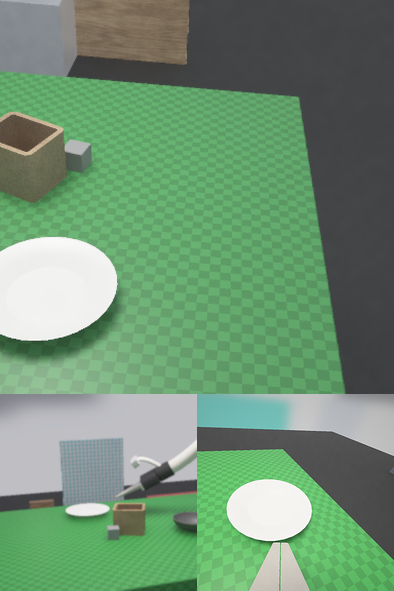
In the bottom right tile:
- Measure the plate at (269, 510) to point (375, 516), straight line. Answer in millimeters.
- Around 1653 mm.
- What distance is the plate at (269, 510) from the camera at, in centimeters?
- About 22.8 cm from the camera.
